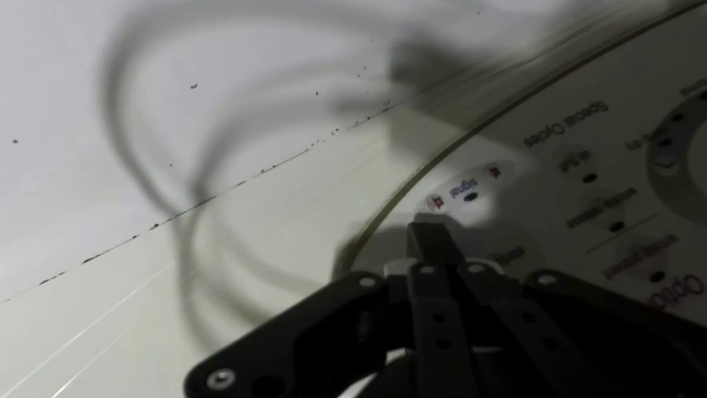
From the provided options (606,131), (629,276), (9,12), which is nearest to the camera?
(9,12)

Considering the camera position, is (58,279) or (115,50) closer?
(115,50)

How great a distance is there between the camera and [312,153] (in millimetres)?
207

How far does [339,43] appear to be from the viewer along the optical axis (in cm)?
18.5

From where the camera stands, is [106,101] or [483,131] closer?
[106,101]

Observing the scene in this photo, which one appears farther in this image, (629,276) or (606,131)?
(606,131)

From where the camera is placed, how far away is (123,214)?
19.3 cm

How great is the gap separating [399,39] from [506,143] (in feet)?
0.219

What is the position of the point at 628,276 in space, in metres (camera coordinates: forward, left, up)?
(0.166, -0.105, -0.030)

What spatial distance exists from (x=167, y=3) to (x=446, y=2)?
11.5 centimetres

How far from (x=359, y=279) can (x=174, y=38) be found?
11.5cm

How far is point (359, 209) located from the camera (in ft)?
0.630

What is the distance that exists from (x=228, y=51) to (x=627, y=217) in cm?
17.3

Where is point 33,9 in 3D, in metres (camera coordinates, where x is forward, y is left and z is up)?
(0.143, 0.106, 0.063)

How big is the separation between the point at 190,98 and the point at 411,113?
0.100 m

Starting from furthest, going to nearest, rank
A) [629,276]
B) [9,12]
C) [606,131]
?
[606,131], [629,276], [9,12]

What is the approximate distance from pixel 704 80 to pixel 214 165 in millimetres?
223

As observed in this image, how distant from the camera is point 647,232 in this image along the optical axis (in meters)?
0.171

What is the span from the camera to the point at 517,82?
0.681ft

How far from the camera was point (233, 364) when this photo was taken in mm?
89

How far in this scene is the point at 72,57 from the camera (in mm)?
155

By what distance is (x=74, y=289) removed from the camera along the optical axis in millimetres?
194

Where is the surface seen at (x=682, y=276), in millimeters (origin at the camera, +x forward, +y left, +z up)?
(164, -124, -29)
